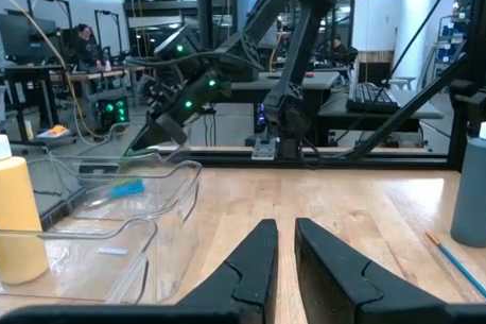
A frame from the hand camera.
The left-right offset of the yellow bottle with respect to the end effector is 27.4 cm left.
Projected onto the approach axis, the distance from the fingertips to the yellow bottle comes to 23.7 cm.
